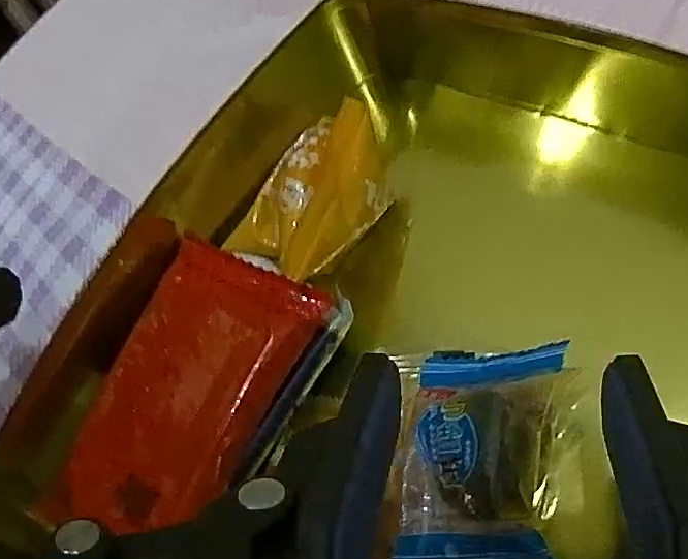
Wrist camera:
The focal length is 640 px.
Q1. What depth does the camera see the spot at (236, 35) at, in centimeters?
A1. Approximately 31.3 cm.

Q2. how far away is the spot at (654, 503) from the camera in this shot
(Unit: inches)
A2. Approximately 3.0 in.

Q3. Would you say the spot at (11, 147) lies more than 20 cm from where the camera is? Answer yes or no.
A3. Yes.

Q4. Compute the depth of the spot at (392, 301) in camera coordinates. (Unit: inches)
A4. Approximately 8.2 in.

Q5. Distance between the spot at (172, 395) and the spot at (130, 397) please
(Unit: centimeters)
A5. Approximately 1.6 cm.

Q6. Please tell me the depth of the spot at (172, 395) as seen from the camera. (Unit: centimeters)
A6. Approximately 18.6 cm.

